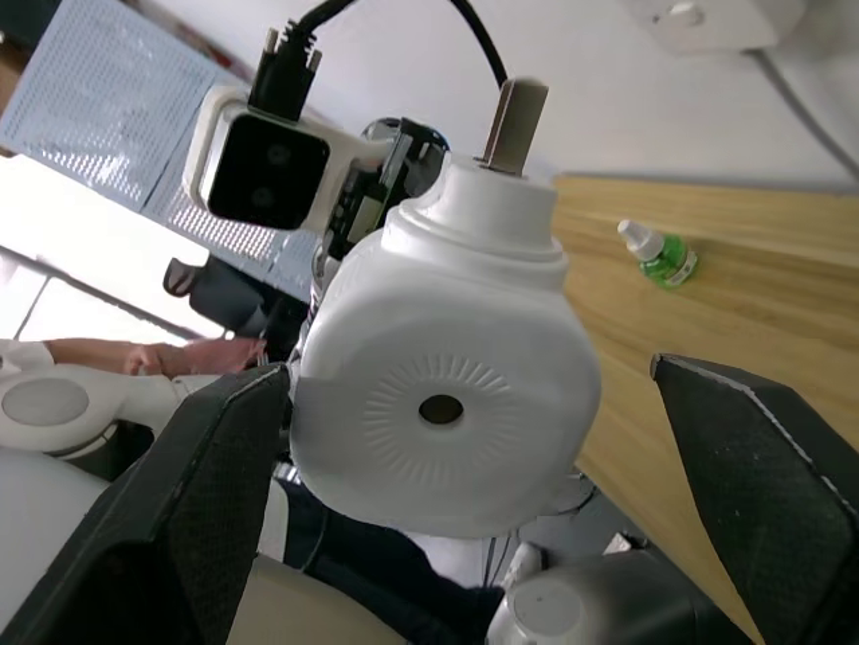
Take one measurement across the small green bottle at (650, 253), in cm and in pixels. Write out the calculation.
Physical size: about 4.3 cm
Edges: (639, 265), (671, 234)
Apparent size = sqrt((671 - 639)^2 + (265 - 234)^2) = 45 px
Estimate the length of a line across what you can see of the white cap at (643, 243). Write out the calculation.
Physical size: about 4.9 cm
Edges: (618, 230), (661, 252)
Apparent size = sqrt((661 - 618)^2 + (252 - 230)^2) = 48 px
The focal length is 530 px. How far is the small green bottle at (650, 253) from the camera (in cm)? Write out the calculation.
Depth = focal length * physical size / apparent size = 530 * 4.3 / 45 = 50.6 cm
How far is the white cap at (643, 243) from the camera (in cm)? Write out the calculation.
Depth = focal length * physical size / apparent size = 530 * 4.9 / 48 = 54.1 cm
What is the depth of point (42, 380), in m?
0.328
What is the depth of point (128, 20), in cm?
107.4
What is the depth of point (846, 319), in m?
0.367
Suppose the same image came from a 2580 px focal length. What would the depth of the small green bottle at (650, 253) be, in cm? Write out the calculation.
Depth = focal length * physical size / apparent size = 2580 * 4.3 / 45 = 246.5 cm
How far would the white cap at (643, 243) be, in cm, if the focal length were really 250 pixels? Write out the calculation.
Depth = focal length * physical size / apparent size = 250 * 4.9 / 48 = 25.5 cm
